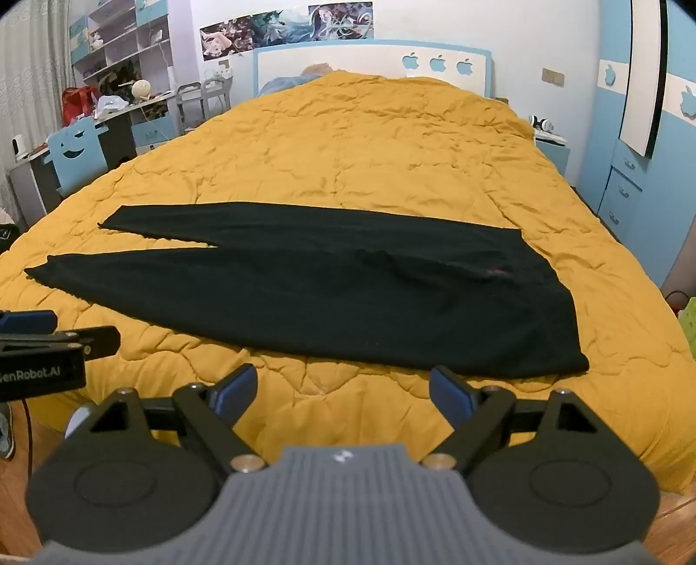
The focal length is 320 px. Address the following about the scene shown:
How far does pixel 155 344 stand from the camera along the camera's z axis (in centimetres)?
30.8

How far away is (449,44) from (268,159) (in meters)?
1.518

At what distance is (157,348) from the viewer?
0.308 meters

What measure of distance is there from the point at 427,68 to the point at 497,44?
511 millimetres

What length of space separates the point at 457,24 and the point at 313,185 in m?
1.725

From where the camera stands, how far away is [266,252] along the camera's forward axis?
0.453 meters

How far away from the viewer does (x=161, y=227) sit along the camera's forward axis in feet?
1.906

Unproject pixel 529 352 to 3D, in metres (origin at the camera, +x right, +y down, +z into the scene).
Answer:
(0.191, 0.065, 0.294)

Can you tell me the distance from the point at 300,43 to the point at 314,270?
203.8 cm

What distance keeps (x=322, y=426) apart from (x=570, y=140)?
7.825 feet

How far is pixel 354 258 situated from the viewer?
0.417 m

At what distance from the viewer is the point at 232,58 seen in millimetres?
1782

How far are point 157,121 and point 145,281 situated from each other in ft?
6.774

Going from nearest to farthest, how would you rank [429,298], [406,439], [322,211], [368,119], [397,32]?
[406,439] < [429,298] < [322,211] < [368,119] < [397,32]

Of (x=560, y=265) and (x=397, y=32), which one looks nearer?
(x=560, y=265)

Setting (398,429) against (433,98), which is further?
(433,98)

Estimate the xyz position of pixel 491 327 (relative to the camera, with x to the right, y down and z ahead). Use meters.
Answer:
(0.159, 0.040, 0.326)

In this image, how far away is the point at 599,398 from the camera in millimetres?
248

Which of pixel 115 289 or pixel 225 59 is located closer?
pixel 115 289

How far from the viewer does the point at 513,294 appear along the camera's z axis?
0.361 m

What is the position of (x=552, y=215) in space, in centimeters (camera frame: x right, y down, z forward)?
(44.0, -15.8, 57.6)

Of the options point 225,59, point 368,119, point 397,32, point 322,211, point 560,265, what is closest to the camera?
point 560,265

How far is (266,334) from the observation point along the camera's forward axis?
12.67 inches
